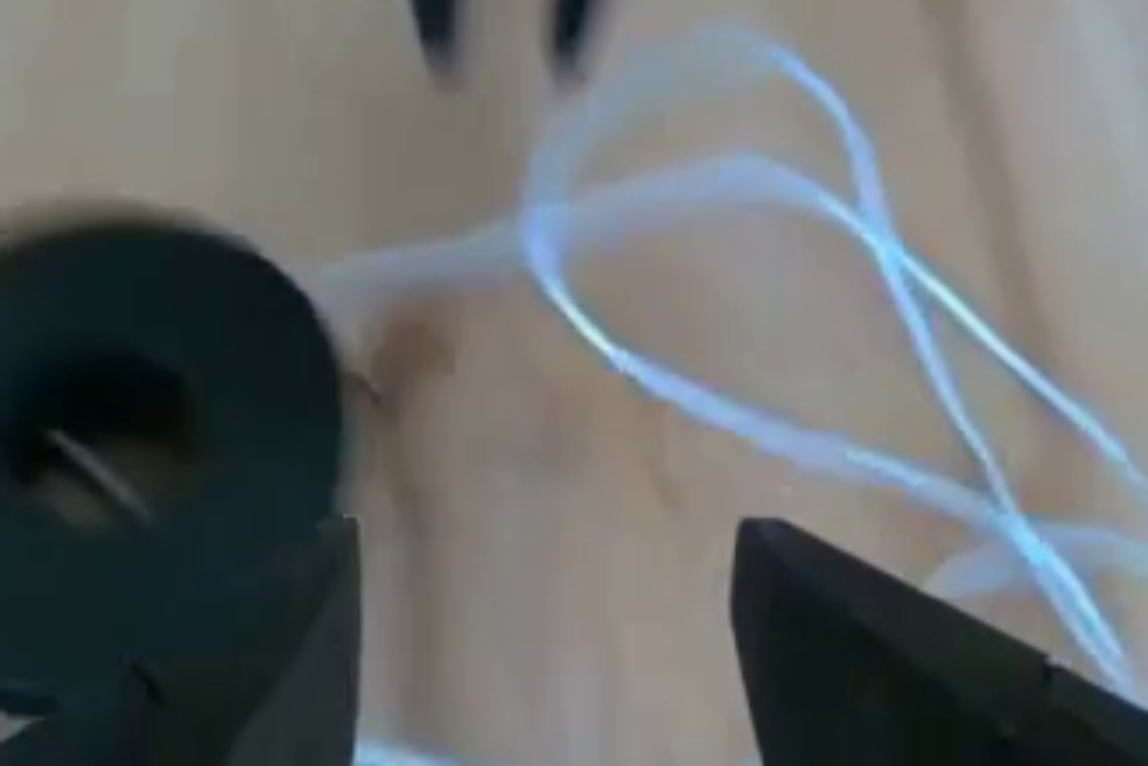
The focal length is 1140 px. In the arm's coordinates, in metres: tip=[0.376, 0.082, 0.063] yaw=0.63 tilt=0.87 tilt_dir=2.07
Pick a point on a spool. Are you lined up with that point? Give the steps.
Spool: pixel (92, 421)
Spot straight below the gripper: (453, 735)
Error right in the picture ≈ -0.055 m
Error up in the picture ≈ 0.035 m
Picture right, in the arm's axes = (cos(yaw), sin(yaw)) = (cos(0.63), sin(0.63)) = (0.808, 0.589)
Picture up, in the arm's axes = (-sin(yaw), cos(yaw)) = (-0.589, 0.808)
Move = error right × picture right + error up × picture up = -0.055 × (0.808, 0.589) + 0.035 × (-0.589, 0.808) = (-0.065, -0.004) m
Target = tip + move = (0.376, 0.082) + (-0.065, -0.004) = (0.311, 0.078) m
Distance to move = √((-0.065)² + (-0.004)²) = 0.065 m
Lined up (within 0.02 m)? 0.065 ≥ 0.02, so no
